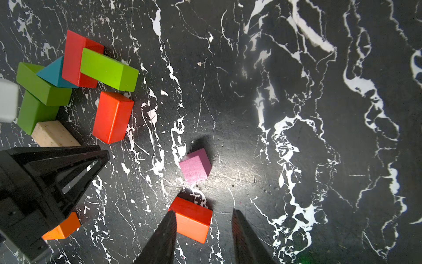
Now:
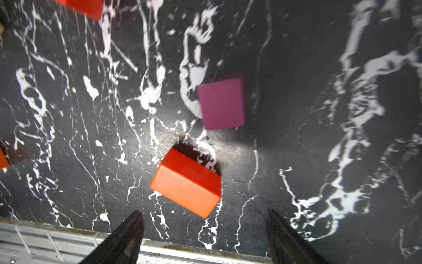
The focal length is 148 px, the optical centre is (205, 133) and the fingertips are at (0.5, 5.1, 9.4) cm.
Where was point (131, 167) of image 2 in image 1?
[154, 214]
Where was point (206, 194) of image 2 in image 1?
[200, 225]
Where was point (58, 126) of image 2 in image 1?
[109, 194]
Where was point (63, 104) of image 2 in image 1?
[111, 180]
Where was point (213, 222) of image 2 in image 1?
[217, 248]
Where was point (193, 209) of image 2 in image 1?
[196, 239]
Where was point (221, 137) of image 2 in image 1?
[204, 183]
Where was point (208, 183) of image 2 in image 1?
[201, 217]
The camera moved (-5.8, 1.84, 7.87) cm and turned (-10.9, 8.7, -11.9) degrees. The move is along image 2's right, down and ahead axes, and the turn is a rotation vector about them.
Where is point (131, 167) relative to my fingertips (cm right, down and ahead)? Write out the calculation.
In image 1: (154, 214)
Lens distortion: small, but non-square pixels can throw off triangulation
Estimated depth ≈ 16.6 cm
Right of the camera ≈ -8.3 cm
Down from the camera ≈ 3.5 cm
From the fingertips = (right, down, depth) - fingertips = (-8.3, 3.5, 16.6) - (0.5, 5.1, 9.4) = (-8.8, -1.6, 7.2) cm
Is that point where the fingertips would close? no
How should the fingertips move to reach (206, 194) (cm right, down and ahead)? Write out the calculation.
In image 1: (200, 225)
Lens distortion: small
With the camera's turn undone = (200, 225) rotated by (10.9, -8.7, 11.9) degrees = (164, 187)
Parallax in x = 164 - 206 = -42 px
Pixels from centre = 164 - 205 = -41 px
Depth = (focal length * move right - pixels from centre * move ahead) / parallax = (148 * (-5.8) - (-41) * 7.87) / (-42) = (-858.4 - (-322.67)) / (-42) = -535.73 / (-42) = 12.8 cm
Right of the camera ≈ 0.0 cm
Down from the camera ≈ 4.8 cm
From the fingertips = (right, down, depth) - fingertips = (0.0, 4.8, 12.8) - (0.5, 5.1, 9.4) = (-0.5, -0.3, 3.4) cm
Is that point where the fingertips would close? no
